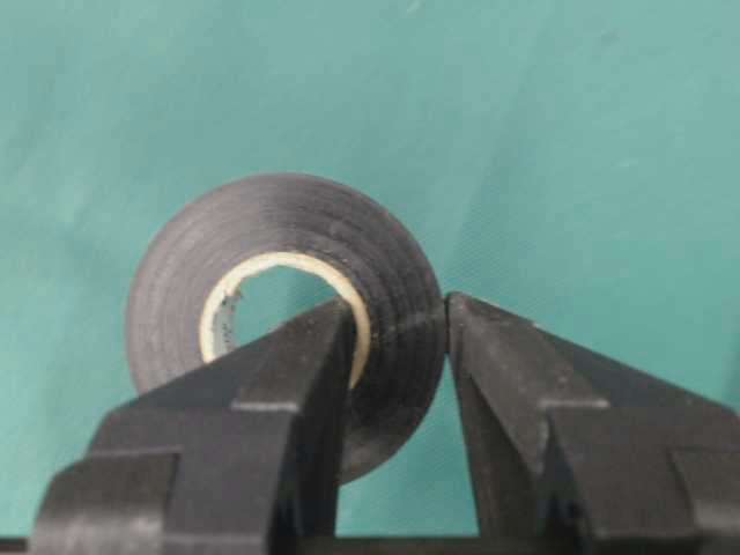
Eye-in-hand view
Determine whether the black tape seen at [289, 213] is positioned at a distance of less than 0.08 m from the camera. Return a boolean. false
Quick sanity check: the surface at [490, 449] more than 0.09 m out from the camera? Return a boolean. true
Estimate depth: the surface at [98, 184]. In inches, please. approximately 8.8 in
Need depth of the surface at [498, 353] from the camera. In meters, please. approximately 0.109 m
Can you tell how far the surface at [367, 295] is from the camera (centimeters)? approximately 15.6 cm
